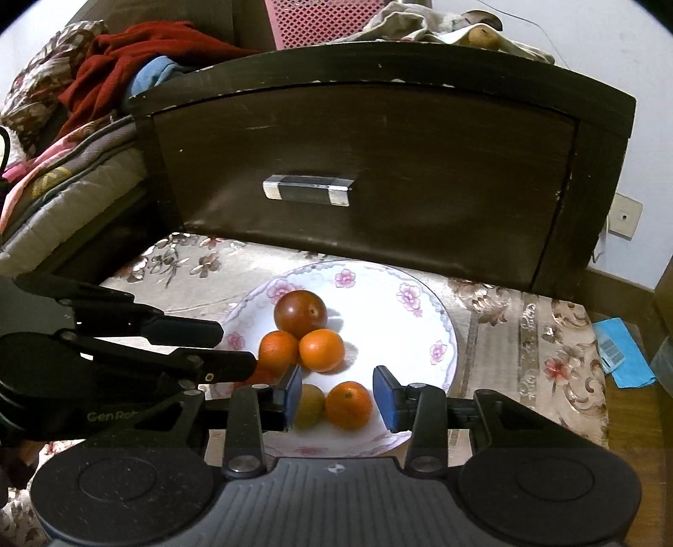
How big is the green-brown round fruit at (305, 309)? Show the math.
Actual size ≈ 4.0 cm
Edge pixels: (276, 325), (322, 301)
Size in the image = √((322 − 276)² + (325 − 301)²) = 52 px
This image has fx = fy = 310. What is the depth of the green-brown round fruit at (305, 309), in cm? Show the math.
Distance from the camera = focal length × actual size / size in the image = 310 × 4.0 / 52 = 23.8 cm
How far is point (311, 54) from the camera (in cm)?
19.5
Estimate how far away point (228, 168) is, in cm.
31.1
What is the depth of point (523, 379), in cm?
20.5
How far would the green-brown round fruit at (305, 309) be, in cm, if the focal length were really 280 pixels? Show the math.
Distance from the camera = focal length × actual size / size in the image = 280 × 4.0 / 52 = 21.5 cm
